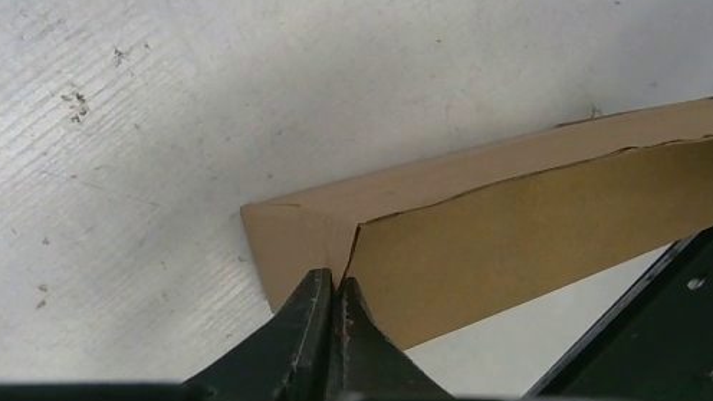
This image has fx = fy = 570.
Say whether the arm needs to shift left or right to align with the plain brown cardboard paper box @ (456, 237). right
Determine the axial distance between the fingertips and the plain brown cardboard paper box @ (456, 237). 5.1 centimeters
